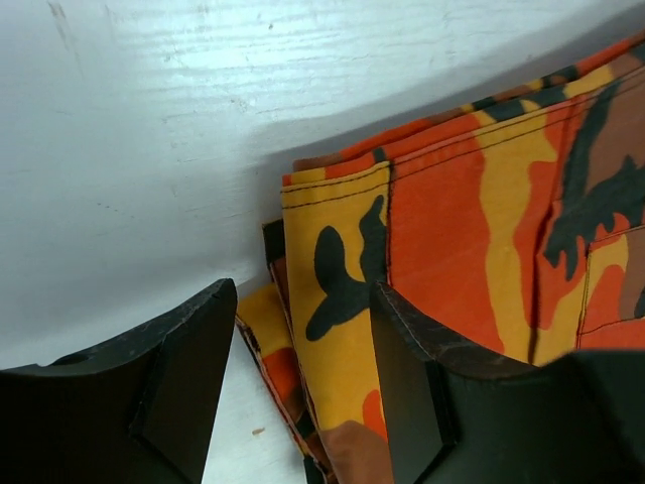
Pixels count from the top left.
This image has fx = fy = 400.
Input: the camera and the point at x=407, y=145 more than 20 cm apart?
A) Yes B) No
Output: B) No
Input: Determine the additional camera distance of the point at x=234, y=147 over the point at x=427, y=384.
A) 15.4 cm B) 5.1 cm C) 8.8 cm
Output: C) 8.8 cm
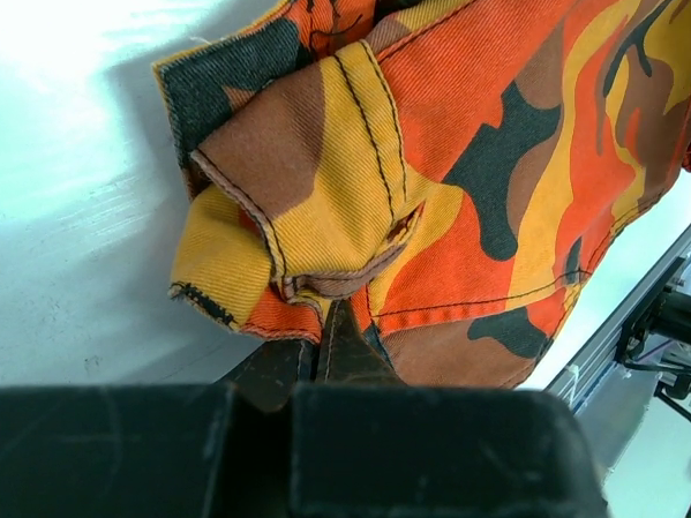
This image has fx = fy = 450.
Input: the camera and the point at x=150, y=128 more than 8 cm apart?
A) Yes B) No
Output: A) Yes
Input: Determine the additional camera distance of the point at x=562, y=133 over the point at x=258, y=128.
A) 15.8 cm B) 10.1 cm C) 24.5 cm D) 38.2 cm
Output: B) 10.1 cm
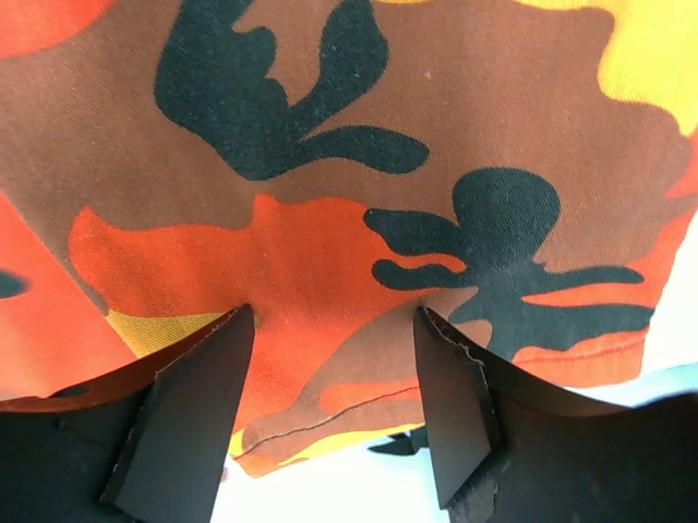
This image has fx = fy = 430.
Input: the camera and the point at x=542, y=382 more than 4 cm apart?
A) No B) Yes
Output: B) Yes
Input: Determine the additional camera distance of the point at x=519, y=156 over the point at x=260, y=57.
A) 2.1 cm B) 4.5 cm C) 1.0 cm D) 0.5 cm
Output: A) 2.1 cm
